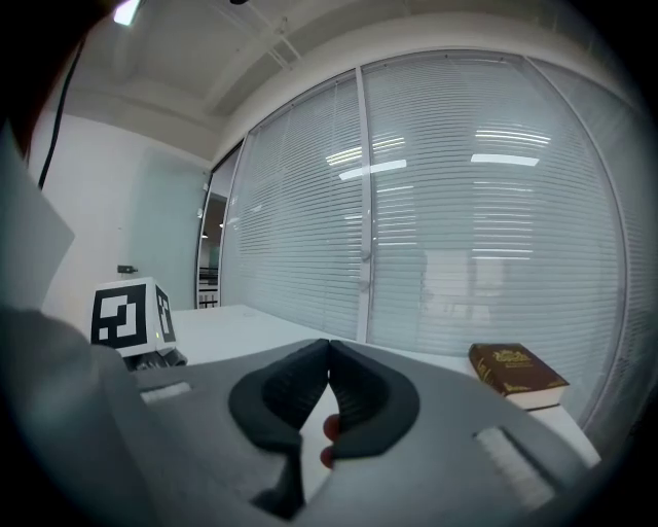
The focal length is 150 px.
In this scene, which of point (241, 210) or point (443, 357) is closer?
point (443, 357)

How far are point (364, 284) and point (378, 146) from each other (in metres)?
0.53

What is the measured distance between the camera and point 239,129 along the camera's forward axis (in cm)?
127.0

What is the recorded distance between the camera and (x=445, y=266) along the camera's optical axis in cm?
38.2

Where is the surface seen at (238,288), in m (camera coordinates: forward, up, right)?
(0.884, -0.176, -0.583)

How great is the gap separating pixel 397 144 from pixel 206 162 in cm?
237.2

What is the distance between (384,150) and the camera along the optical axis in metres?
0.50

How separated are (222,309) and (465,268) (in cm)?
101.8

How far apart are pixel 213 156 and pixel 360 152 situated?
7.721ft

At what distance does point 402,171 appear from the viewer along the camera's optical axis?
0.46 meters

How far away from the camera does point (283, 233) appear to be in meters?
0.72

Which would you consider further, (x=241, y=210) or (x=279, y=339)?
(x=241, y=210)

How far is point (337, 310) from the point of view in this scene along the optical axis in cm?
54.1

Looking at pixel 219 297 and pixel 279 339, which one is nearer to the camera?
pixel 279 339

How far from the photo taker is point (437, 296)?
1.264 feet

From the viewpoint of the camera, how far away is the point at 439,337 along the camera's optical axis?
367 mm

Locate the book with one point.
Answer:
[516,376]

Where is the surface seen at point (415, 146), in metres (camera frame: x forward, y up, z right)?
(0.440, 0.412, 0.309)
